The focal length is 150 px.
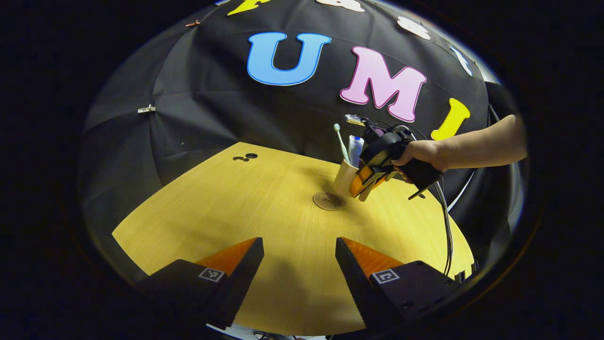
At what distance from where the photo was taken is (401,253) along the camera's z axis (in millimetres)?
270

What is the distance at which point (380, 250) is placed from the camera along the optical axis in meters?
0.284

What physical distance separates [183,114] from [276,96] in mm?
424

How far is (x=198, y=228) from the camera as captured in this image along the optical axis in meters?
0.248

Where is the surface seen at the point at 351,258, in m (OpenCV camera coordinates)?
(0.042, 0.081, 0.104)

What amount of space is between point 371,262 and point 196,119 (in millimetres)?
758

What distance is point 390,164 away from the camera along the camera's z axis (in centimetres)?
29.0

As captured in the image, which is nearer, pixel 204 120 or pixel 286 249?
pixel 286 249

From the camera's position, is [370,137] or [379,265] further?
[370,137]

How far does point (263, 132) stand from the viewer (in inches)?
25.44

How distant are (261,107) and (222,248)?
57.4 centimetres

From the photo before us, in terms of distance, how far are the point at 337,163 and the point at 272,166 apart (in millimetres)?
324

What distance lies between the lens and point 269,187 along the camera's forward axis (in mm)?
447

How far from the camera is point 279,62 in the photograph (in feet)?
1.367

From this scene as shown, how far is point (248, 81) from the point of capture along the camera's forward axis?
1.550ft

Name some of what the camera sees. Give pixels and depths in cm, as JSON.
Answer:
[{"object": "yellow desktop", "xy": [264, 212], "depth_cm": 34.8}, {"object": "cup", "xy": [344, 178], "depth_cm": 37.3}, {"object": "round cork coaster", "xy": [327, 200], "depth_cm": 43.9}]

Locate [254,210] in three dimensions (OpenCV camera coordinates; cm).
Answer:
(-11.5, 10.4, 34.6)
